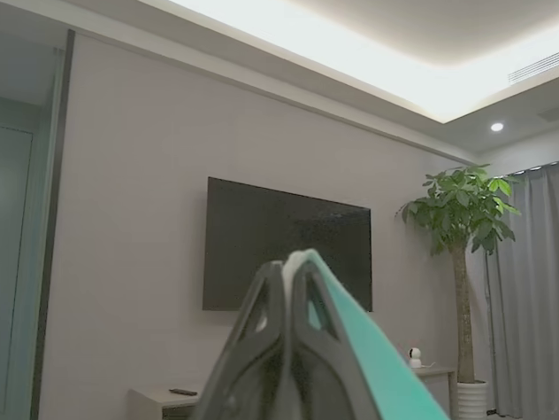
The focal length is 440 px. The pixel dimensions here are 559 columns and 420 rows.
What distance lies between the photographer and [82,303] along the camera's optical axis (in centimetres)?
201.4

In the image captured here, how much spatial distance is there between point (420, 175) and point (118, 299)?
8.094 ft

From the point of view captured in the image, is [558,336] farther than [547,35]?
Yes

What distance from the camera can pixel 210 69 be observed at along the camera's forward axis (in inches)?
103.74

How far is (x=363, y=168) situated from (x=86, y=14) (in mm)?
1949

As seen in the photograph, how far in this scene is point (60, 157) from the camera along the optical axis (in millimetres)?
2101

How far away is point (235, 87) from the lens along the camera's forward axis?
274.1cm

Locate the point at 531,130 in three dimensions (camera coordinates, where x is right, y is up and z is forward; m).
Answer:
(2.074, 0.651, 3.600)

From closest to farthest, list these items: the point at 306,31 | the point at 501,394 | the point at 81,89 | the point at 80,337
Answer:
the point at 80,337 < the point at 81,89 < the point at 306,31 < the point at 501,394

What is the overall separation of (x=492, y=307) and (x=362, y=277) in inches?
65.11

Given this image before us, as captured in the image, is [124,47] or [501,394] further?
[501,394]

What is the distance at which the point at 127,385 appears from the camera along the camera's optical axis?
202.9cm

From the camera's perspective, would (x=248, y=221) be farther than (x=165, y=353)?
Yes

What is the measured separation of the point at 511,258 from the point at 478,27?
1.940 m

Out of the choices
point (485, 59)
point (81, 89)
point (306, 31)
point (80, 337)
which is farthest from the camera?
point (485, 59)

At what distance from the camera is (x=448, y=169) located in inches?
146.14

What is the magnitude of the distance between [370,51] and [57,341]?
2.573m

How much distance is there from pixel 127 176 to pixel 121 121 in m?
0.295

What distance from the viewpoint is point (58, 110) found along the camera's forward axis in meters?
2.140

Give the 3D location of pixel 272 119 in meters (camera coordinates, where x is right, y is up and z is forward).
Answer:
(-0.042, 0.576, 2.837)

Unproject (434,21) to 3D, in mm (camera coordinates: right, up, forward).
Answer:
(951, 1149, 2730)

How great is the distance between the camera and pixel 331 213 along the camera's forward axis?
2.799m

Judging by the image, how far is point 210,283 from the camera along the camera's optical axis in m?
2.282
